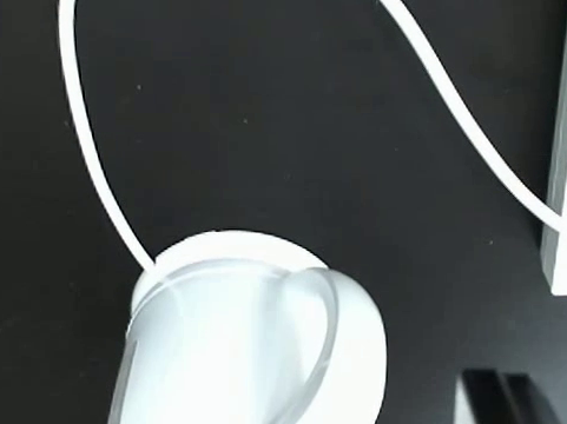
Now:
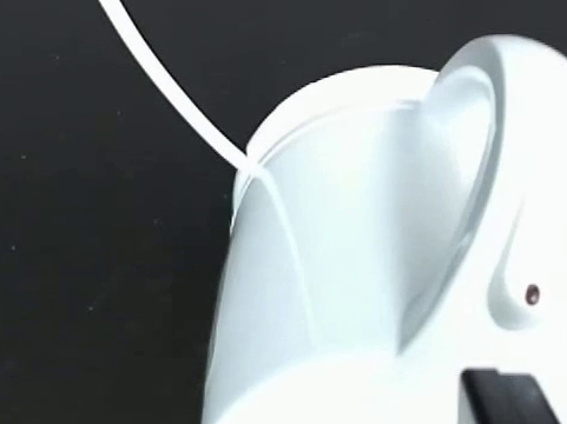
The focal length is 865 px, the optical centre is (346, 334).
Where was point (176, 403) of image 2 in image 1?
[42, 407]
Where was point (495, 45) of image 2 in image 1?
[338, 291]
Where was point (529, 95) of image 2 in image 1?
[348, 342]
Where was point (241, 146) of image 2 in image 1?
[151, 255]
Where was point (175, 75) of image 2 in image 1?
[118, 200]
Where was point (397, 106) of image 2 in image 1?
[269, 274]
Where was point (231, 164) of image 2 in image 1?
[140, 264]
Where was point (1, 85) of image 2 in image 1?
out of view
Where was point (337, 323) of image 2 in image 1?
out of view
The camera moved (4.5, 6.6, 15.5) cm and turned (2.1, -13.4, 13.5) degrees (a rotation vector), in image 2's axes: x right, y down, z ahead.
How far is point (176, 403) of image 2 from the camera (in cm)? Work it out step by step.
In image 1: (42, 407)
Lens distortion: small
With the camera's turn undone = (42, 407) rotated by (-2.1, 13.4, -13.5) degrees = (280, 477)
Disparity in x = 280 - 176 = 104 px
Pixels from centre = 280 - 346 = -66 px
Depth = (focal length · move right - pixels from centre · move ahead) / disparity = (865 · 4.5 - (-66) · 15.5) / 104 = (3892.5 - (-1023)) / 104 = 4915.5 / 104 = 47.3 cm
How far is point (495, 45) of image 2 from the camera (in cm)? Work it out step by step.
In image 1: (338, 291)
Lens distortion: small
With the camera's turn undone = (338, 291) rotated by (-2.1, 13.4, -13.5) degrees = (535, 301)
Disparity in y = 301 - 45 = 256 px
Pixels from centre = 301 - 334 = -33 px
Depth = (focal length · move down - pixels from centre · move ahead) / disparity = (865 · 6.6 - (-33) · 15.5) / 256 = (5709 - (-511.5)) / 256 = 6220.5 / 256 = 24.3 cm
